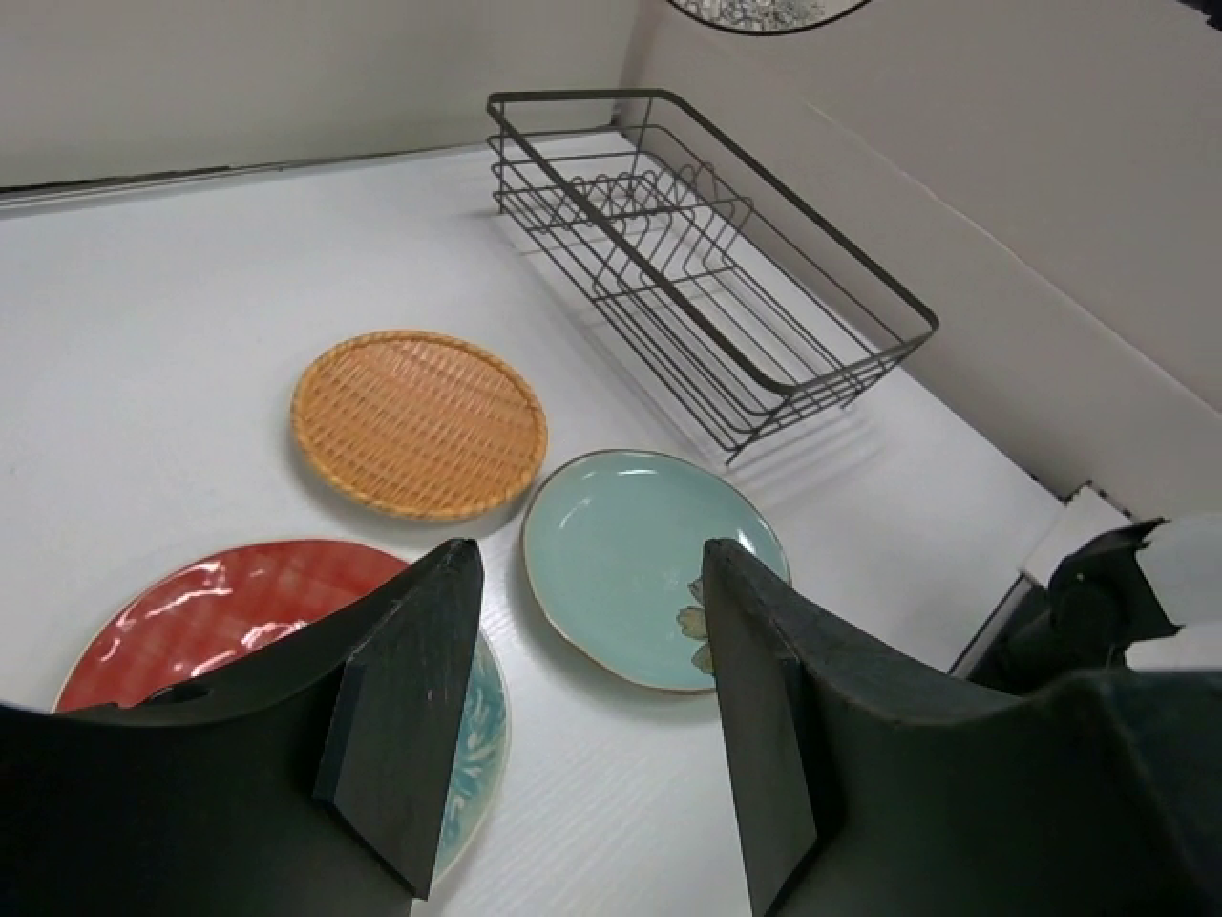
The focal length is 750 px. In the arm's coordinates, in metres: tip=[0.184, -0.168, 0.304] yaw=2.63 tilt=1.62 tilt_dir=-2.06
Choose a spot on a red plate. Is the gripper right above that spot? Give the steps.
Red plate: at (231, 602)
Where the gripper would land: (420, 893)
Offset right in the image ≈ -0.126 m
Offset up in the image ≈ 0.129 m
Image right, in the arm's axes = (cos(yaw), sin(yaw)) = (cos(2.63), sin(2.63)) = (-0.872, 0.490)
Image up, in the arm's axes = (-sin(yaw), cos(yaw)) = (-0.490, -0.872)
Move = offset right × image right + offset up × image up = -0.126 × (-0.872, 0.490) + 0.129 × (-0.490, -0.872) = (0.047, -0.174) m
Target = tip + move = (0.184, -0.168) + (0.047, -0.174) = (0.231, -0.342) m
Length of the move = √(0.047² + (-0.174)²) = 0.180 m
Lined up (within 0.02 m)? 0.180 ≥ 0.02, so no
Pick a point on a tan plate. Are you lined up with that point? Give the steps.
Tan plate: at (413, 421)
Where the gripper would land: (420, 893)
Offset right in the image ≈ -0.058 m
Offset up in the image ≈ 0.299 m
Image right, in the arm's axes = (cos(yaw), sin(yaw)) = (cos(2.63), sin(2.63)) = (-0.872, 0.490)
Image up, in the arm's axes = (-sin(yaw), cos(yaw)) = (-0.490, -0.872)
Move = offset right × image right + offset up × image up = -0.058 × (-0.872, 0.490) + 0.299 × (-0.490, -0.872) = (-0.096, -0.289) m
Target = tip + move = (0.184, -0.168) + (-0.096, -0.289) = (0.088, -0.457) m
Length of the move = √((-0.096)² + (-0.289)²) = 0.305 m
Lined up (within 0.02 m)? 0.305 ≥ 0.02, so no
